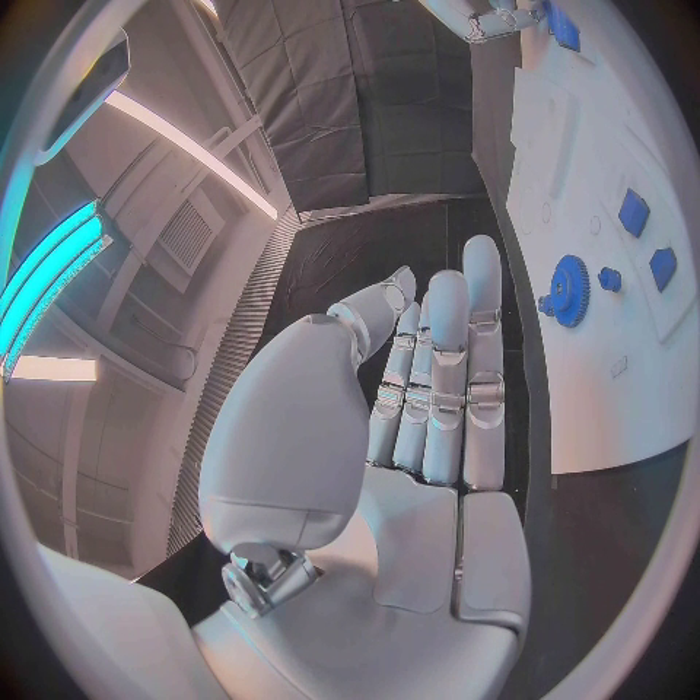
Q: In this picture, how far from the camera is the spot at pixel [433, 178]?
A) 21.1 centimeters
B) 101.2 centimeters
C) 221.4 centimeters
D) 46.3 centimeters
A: B
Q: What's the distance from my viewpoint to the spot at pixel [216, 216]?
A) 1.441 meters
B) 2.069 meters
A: A
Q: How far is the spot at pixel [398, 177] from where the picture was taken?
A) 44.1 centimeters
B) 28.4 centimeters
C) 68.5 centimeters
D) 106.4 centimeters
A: D
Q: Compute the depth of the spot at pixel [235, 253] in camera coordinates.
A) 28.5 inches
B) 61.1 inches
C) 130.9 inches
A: B
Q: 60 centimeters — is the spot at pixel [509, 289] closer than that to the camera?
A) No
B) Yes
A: A
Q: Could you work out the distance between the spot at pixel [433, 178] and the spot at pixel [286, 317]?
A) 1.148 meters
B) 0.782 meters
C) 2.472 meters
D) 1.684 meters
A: A
